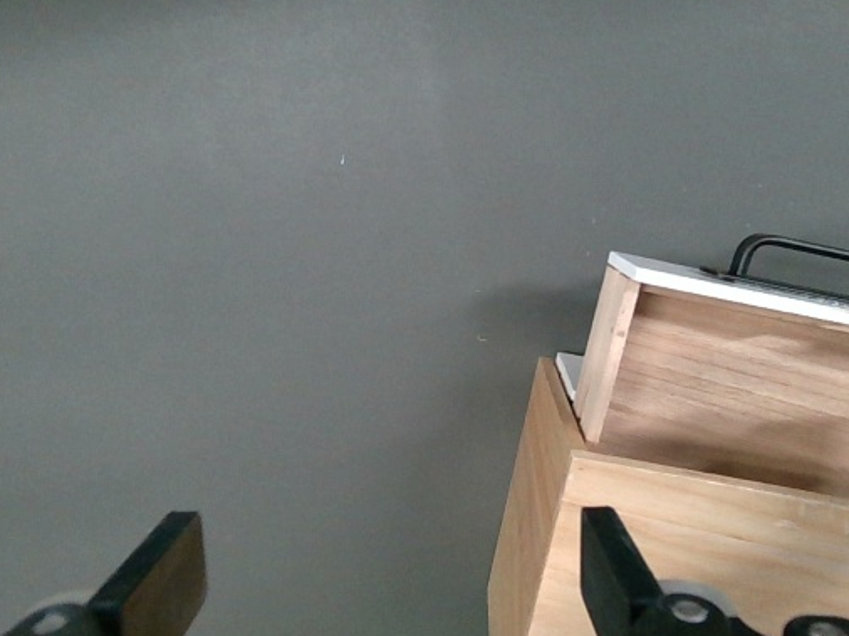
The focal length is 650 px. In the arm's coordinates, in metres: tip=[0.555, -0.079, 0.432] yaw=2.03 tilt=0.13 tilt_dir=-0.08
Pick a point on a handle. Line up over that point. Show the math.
Handle: pixel (742, 257)
Spot straight below the gripper: (457, 278)
Offset right in the picture ≈ 0.223 m
Offset up in the picture ≈ 0.026 m
Picture right, in the arm's axes = (cos(yaw), sin(yaw)) = (cos(2.03), sin(2.03)) = (-0.443, 0.896)
Picture up, in the arm's axes = (-sin(yaw), cos(yaw)) = (-0.896, -0.443)
Move = offset right × picture right + offset up × picture up = 0.223 × (-0.443, 0.896) + 0.026 × (-0.896, -0.443) = (-0.122, 0.188) m
Target = tip + move = (0.555, -0.079) + (-0.122, 0.188) = (0.433, 0.109) m
Length of the move = √((-0.122)² + 0.188²) = 0.224 m
Lined up already (within 0.02 m)? 0.224 ≥ 0.02, so no
